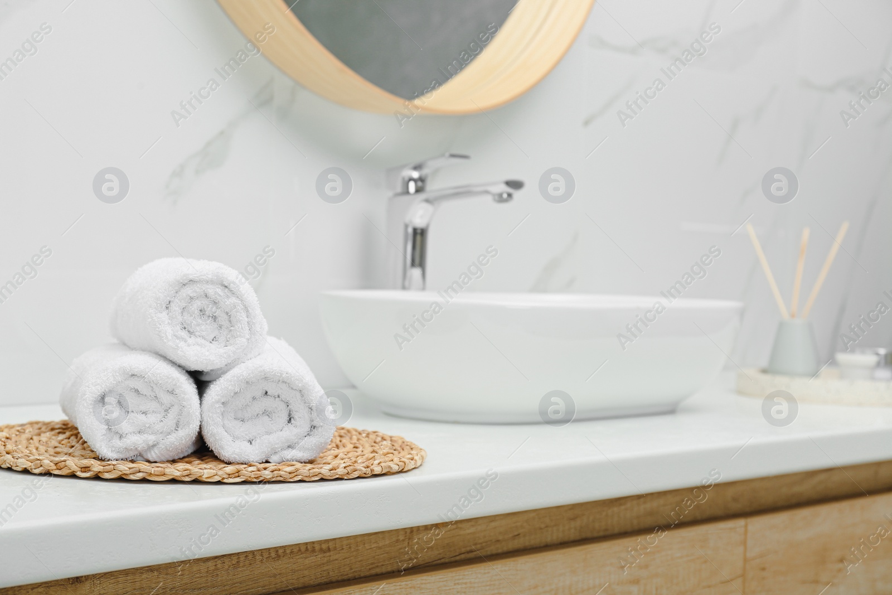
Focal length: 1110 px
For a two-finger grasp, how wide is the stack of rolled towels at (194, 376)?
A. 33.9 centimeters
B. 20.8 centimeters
B
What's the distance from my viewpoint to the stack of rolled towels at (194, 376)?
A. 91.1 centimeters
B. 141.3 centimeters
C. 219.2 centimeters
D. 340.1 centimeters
A
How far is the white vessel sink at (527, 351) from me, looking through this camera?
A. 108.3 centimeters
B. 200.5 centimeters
A
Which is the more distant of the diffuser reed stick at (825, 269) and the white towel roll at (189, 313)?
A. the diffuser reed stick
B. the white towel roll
A
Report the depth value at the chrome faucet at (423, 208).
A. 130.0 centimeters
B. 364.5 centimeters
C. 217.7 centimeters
A
